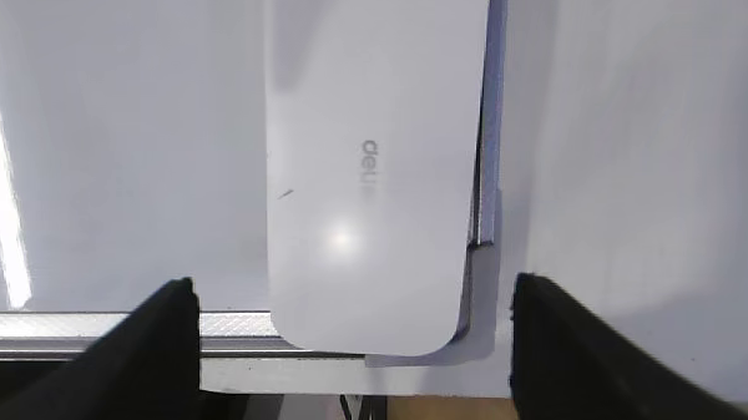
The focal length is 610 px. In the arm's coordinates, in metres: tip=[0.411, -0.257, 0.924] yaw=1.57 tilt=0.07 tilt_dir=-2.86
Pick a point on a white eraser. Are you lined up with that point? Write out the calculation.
White eraser: at (375, 136)
Spot straight below the gripper: (352, 197)
Gap right in the picture ≈ 0.006 m
Gap up in the picture ≈ 0.018 m
Picture right, in the arm's axes = (cos(yaw), sin(yaw)) = (cos(1.57), sin(1.57)) = (0.001, 1.000)
Picture up, in the arm's axes = (-sin(yaw), cos(yaw)) = (-1.000, 0.001)
Move = gap right · picture right + gap up · picture up = 0.006 · (0.001, 1.000) + 0.018 · (-1.000, 0.001) = (-0.018, 0.006) m
Target = tip + move = (0.411, -0.257) + (-0.018, 0.006) = (0.393, -0.251) m
Distance to move = √((-0.018)² + 0.006²) = 0.019 m
Lined up (within 0.02 m)? 0.019 < 0.02, so yes
